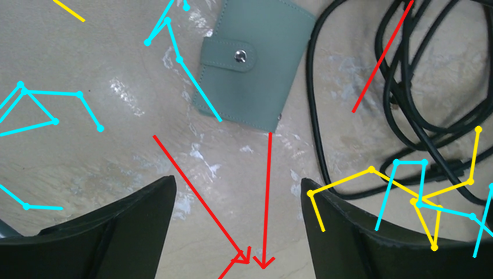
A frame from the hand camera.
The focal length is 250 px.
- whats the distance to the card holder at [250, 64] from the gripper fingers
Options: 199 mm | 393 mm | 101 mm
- 101 mm
